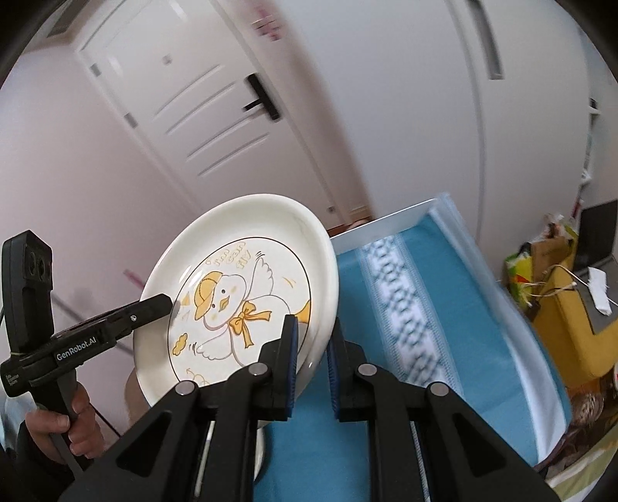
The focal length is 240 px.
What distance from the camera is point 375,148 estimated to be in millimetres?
415

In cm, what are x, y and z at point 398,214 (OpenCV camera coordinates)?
(13.0, -7.1, 32.2)

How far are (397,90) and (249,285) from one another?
0.415 m

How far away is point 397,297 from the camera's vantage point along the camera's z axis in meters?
0.286

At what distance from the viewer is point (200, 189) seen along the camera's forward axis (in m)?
1.205

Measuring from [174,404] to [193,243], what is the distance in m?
0.161

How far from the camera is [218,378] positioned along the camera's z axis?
13.9cm

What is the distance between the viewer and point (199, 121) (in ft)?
2.997

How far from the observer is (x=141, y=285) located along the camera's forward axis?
0.609 metres

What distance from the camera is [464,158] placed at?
41.1 cm

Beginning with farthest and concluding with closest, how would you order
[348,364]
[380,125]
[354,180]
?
[354,180] > [380,125] > [348,364]

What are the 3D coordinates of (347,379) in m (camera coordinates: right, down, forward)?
(0.013, 0.040, 0.074)

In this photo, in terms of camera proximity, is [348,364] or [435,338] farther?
[435,338]

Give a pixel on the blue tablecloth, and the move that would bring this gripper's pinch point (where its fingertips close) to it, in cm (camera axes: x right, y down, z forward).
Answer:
(456, 328), offset (16.7, 3.8, 9.7)

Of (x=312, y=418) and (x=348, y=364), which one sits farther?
(x=312, y=418)

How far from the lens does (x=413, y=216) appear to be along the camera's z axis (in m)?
0.322

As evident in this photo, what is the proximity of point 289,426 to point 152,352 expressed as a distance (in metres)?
0.181

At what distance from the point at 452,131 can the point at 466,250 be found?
1.002 feet
